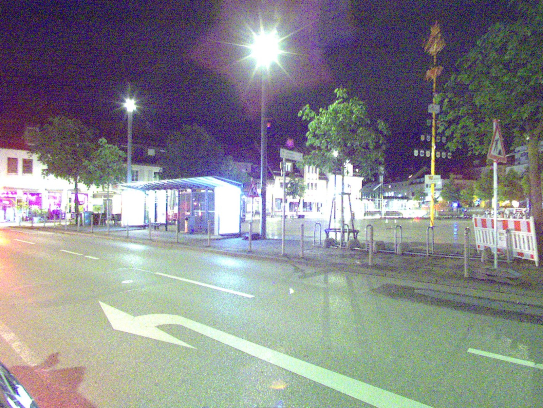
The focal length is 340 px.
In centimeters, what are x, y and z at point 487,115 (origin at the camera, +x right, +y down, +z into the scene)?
(553, -221, 873)

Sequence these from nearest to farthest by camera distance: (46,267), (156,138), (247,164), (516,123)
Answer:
(46,267)
(516,123)
(156,138)
(247,164)

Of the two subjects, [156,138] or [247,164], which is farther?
[247,164]

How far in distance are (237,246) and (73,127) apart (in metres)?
20.8

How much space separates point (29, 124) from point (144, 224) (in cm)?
2606

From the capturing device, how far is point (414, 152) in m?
22.8

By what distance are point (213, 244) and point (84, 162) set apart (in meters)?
20.7

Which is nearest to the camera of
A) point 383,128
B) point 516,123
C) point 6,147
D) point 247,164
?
point 516,123

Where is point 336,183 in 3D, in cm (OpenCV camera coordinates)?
(1176, -363, 6162)

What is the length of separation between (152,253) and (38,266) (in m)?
3.22

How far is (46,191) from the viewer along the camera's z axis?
34.4 meters

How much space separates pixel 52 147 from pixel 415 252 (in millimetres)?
25573

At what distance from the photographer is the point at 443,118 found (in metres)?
9.53

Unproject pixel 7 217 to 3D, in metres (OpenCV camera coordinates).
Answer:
(-27.03, 1.33, 34.39)

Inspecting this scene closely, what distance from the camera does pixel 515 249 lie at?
27.2 ft

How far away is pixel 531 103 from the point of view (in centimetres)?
772

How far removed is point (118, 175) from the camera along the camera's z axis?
916 inches

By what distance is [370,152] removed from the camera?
37.3ft

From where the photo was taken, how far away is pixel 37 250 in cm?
1157

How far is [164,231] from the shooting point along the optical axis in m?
19.6

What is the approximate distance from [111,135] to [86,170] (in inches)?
642

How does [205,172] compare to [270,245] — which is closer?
[270,245]
